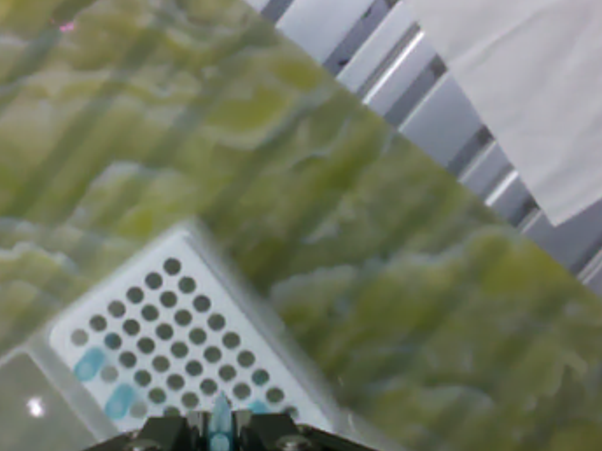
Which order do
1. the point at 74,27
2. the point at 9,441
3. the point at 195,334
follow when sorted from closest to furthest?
the point at 195,334 < the point at 74,27 < the point at 9,441

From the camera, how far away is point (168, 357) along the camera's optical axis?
344mm

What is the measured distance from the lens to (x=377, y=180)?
394mm

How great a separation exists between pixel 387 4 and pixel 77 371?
0.224m

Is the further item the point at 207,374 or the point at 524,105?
the point at 524,105

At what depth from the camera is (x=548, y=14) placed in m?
0.387

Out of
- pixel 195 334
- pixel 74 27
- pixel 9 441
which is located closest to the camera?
pixel 195 334

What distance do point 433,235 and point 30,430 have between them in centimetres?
22.9

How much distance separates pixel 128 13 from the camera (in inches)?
14.84

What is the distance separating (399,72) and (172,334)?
0.167 metres

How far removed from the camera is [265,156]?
0.390 meters

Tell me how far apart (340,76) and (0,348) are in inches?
8.70

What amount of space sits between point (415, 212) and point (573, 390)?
0.120 metres

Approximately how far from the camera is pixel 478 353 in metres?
0.408

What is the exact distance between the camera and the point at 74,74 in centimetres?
38.0

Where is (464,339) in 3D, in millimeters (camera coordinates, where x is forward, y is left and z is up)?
(407, -81, -57)

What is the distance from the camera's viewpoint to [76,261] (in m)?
0.392

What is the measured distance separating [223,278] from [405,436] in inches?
5.44

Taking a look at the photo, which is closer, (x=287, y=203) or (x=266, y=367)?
(x=266, y=367)

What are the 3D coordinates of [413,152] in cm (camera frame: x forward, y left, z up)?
(39.3, -5.5, 3.6)

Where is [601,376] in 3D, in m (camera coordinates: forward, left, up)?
(0.412, -0.149, -0.075)

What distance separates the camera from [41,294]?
39.4cm
